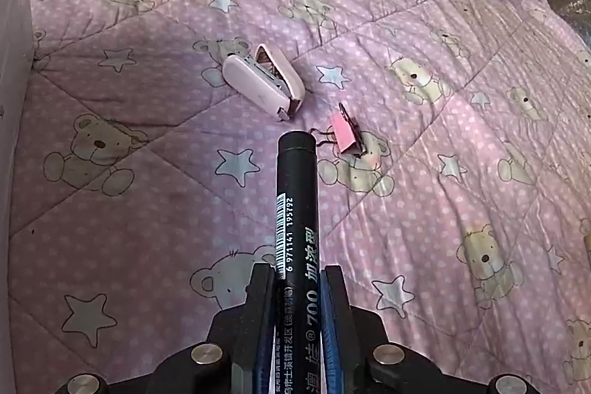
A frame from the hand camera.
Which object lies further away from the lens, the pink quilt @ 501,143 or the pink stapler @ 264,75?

the pink quilt

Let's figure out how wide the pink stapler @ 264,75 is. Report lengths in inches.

approximately 2.2 in

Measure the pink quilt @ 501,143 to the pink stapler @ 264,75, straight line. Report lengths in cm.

approximately 22.0 cm

